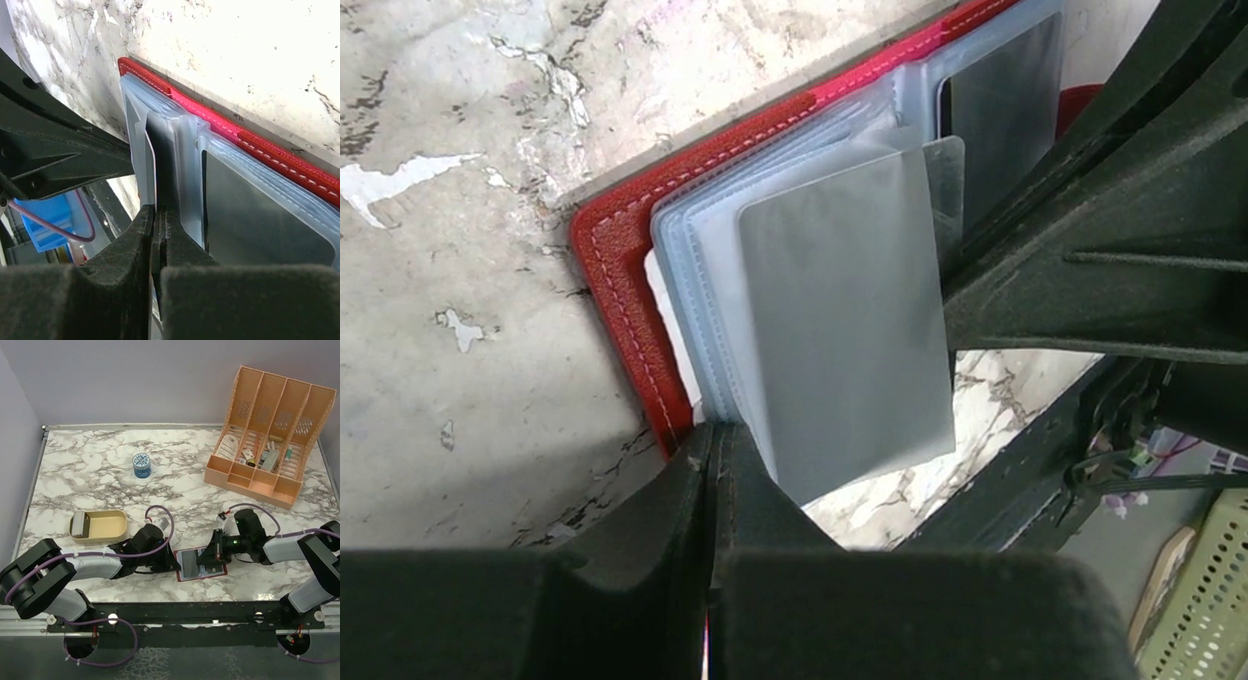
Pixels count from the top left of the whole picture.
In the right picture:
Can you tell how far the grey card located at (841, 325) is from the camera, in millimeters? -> Approx. 148 mm.
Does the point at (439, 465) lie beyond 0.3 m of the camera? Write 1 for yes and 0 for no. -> 0
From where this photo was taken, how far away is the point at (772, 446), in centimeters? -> Approx. 15.2 cm.
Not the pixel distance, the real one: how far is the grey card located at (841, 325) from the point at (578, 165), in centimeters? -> Approx. 6.7 cm.
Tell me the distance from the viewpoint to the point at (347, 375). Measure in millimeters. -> Approx. 93 mm.
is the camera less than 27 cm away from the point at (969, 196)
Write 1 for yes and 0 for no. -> 1
